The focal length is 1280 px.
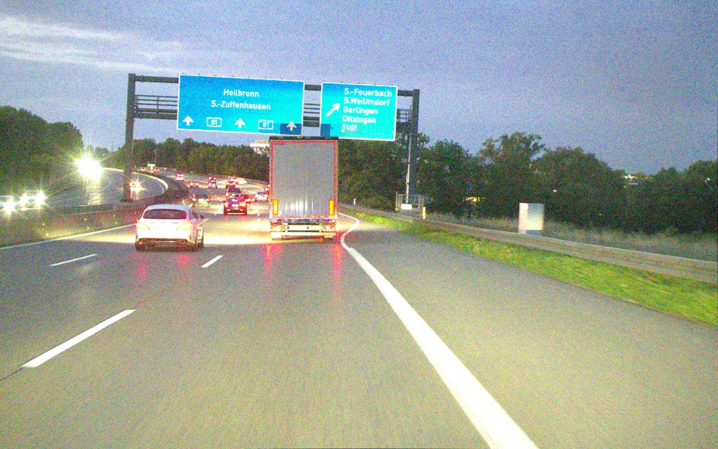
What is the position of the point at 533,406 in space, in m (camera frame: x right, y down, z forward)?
(1.35, 1.41, 9.76)

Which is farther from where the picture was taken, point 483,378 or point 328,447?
point 483,378

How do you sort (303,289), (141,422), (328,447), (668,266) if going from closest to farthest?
1. (328,447)
2. (141,422)
3. (668,266)
4. (303,289)

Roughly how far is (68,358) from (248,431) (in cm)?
441

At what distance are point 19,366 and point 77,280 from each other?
42.3 feet

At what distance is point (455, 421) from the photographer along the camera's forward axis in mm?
9026

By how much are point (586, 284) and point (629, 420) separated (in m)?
15.1

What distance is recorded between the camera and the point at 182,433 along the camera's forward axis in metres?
8.53

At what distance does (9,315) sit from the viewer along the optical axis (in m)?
17.2

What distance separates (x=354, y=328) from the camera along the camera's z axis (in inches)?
616

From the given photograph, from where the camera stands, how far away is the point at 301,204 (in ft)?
151

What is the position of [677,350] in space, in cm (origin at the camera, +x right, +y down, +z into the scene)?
(339, 137, 1355)

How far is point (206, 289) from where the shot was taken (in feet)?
74.6

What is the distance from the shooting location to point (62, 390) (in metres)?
10.4

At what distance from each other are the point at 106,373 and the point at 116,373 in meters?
0.10

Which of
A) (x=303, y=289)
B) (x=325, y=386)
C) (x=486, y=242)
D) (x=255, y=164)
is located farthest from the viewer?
(x=255, y=164)

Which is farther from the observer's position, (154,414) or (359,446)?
(154,414)

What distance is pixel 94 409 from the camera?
9.51m

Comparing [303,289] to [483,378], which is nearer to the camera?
[483,378]

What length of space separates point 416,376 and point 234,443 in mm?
3538

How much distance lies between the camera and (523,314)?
58.2ft

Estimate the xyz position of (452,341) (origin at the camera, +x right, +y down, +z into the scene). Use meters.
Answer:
(1.06, 1.34, 14.20)

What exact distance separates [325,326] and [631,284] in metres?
7.48
